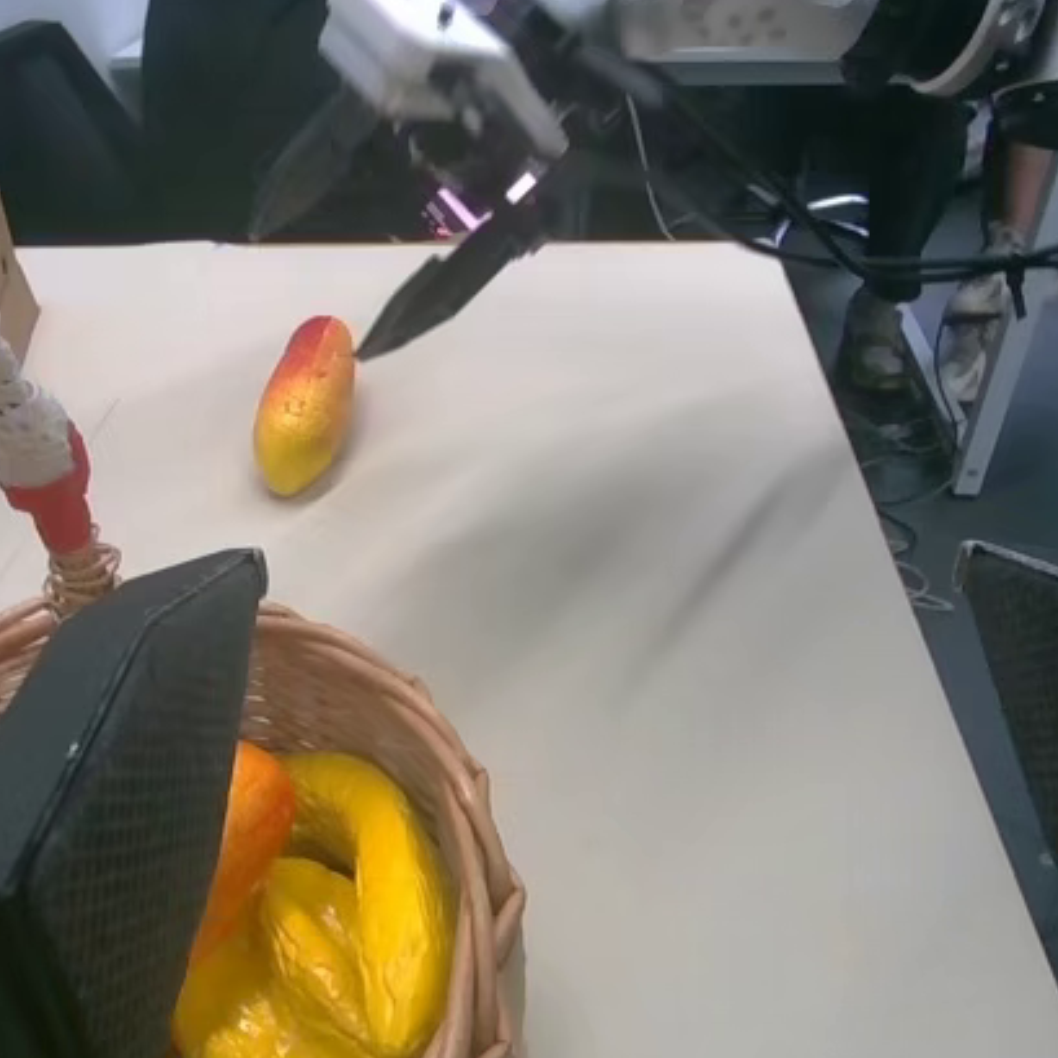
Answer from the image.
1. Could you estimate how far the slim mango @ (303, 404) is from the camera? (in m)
Approx. 0.508 m
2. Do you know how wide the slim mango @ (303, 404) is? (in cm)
Approx. 5.0 cm
